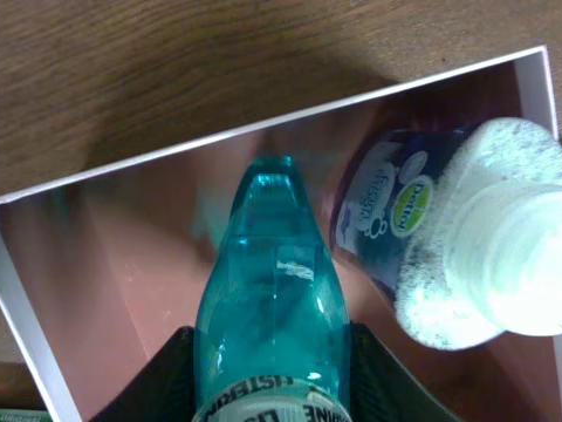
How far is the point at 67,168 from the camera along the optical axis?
19.9 cm

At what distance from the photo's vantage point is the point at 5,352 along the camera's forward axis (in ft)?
0.69

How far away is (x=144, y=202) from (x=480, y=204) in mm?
162

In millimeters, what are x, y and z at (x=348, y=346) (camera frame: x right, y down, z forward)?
(15, 30, 85)

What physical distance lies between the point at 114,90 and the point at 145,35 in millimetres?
33

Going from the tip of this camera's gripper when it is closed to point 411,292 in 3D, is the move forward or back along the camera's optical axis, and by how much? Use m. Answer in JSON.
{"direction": "forward", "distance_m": 0.028}

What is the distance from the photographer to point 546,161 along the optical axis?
0.12m

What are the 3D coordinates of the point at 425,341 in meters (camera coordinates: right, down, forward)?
(0.049, 0.044, 0.129)

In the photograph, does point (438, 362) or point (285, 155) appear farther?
point (438, 362)

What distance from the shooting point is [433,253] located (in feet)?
0.39

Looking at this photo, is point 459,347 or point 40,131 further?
point 40,131

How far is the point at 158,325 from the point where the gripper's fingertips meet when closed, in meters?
0.14

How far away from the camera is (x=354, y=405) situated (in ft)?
0.27

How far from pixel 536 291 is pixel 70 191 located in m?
0.20

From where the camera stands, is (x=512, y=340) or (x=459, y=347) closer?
(x=459, y=347)

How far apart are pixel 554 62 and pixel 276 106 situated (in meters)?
0.17

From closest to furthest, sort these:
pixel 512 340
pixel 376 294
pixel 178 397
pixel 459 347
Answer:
pixel 178 397 → pixel 459 347 → pixel 512 340 → pixel 376 294

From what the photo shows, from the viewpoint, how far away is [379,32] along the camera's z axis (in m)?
0.21

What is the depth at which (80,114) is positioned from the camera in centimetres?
19.5

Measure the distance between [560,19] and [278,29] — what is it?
0.17 metres

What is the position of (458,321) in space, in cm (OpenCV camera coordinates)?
(5.7, 3.5, 12.2)

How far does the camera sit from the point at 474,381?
0.23m

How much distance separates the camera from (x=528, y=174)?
118 mm

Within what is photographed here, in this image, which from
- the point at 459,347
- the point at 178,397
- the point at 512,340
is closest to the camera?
the point at 178,397

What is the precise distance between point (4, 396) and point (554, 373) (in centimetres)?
28.7

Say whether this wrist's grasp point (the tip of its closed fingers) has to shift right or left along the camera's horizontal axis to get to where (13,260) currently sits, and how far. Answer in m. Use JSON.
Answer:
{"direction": "left", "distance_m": 0.090}

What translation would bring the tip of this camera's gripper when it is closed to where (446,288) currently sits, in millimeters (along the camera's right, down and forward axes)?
(53, -10, 23)
